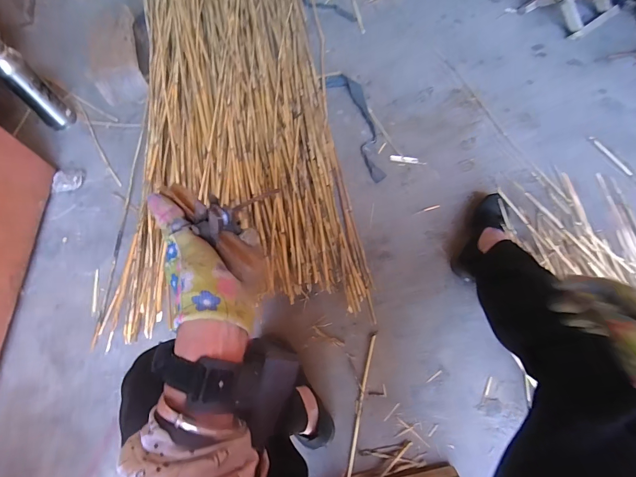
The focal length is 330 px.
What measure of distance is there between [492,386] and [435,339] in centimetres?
14.4

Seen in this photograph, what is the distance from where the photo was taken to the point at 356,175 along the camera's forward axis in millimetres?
906

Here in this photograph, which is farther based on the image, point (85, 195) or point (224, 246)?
point (85, 195)

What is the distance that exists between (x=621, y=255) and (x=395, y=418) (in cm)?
58.7

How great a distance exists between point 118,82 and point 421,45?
0.984 metres

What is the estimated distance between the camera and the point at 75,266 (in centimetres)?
82.4

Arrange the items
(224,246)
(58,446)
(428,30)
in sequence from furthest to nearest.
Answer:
(428,30) > (58,446) > (224,246)

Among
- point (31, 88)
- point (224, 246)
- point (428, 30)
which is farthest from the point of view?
point (428, 30)

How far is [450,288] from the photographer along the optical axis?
2.518ft

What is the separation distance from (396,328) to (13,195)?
0.934 metres

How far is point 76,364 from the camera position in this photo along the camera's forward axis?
74.3cm

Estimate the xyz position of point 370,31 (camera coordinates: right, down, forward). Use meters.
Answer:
(0.188, -0.744, 1.175)

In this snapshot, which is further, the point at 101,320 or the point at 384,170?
the point at 384,170

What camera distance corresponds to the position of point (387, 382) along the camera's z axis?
0.708 metres

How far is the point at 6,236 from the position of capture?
2.446ft

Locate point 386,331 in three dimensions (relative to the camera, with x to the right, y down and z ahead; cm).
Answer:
(15.4, 21.1, 74.2)

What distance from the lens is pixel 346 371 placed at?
0.714 m

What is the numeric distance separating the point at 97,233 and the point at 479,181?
105.1cm

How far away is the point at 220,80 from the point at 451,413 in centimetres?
101.3

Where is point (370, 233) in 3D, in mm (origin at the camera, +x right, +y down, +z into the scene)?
(135, -13, 845)

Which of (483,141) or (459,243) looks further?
(483,141)

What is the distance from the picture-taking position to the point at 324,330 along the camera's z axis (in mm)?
738

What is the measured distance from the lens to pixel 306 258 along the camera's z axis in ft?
2.539
